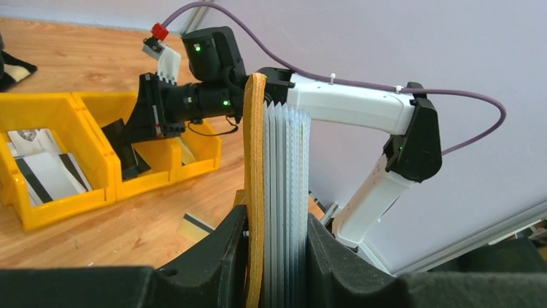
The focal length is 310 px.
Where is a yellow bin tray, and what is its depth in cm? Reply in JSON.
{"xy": [8, 112], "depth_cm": 42.9}
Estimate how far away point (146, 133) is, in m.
0.494
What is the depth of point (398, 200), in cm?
88.1
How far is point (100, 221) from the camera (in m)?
0.476
